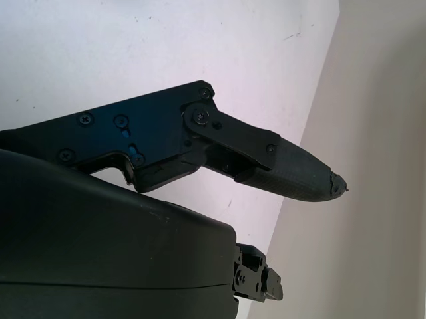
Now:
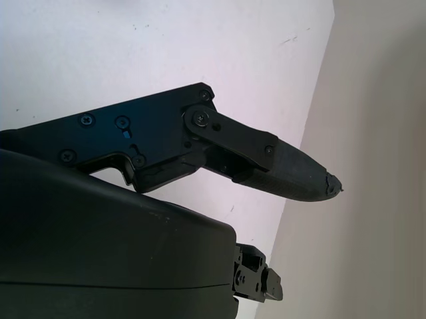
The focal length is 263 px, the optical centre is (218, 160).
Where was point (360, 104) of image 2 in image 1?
[362, 103]
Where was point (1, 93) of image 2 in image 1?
[1, 84]
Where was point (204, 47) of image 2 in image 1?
[207, 42]
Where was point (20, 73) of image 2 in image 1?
[20, 64]
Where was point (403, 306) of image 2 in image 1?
[396, 305]
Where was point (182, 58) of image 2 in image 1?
[184, 52]
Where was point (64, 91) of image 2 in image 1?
[65, 83]
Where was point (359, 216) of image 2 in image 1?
[356, 216]
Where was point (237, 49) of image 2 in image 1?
[240, 45]
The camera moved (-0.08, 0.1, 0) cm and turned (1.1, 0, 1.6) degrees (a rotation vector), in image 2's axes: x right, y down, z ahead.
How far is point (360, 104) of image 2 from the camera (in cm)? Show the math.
Same point in image 1: (362, 103)
Lens distortion: small
Without the rotation = (362, 103) rotated by (-1.1, 0, -1.6) degrees = (360, 104)
Parallax in x = 360 - 360 = 0 px, too small to triangulate
Depth by eye ≈ 60.4 cm
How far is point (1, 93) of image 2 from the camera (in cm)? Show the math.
Same point in image 1: (1, 84)
Lens distortion: small
Without the rotation = (1, 84) rotated by (-1.1, 0, -1.6) degrees = (0, 95)
Parallax in y = 95 - 93 = 2 px, too small to triangulate
Depth by eye ≈ 14.9 cm
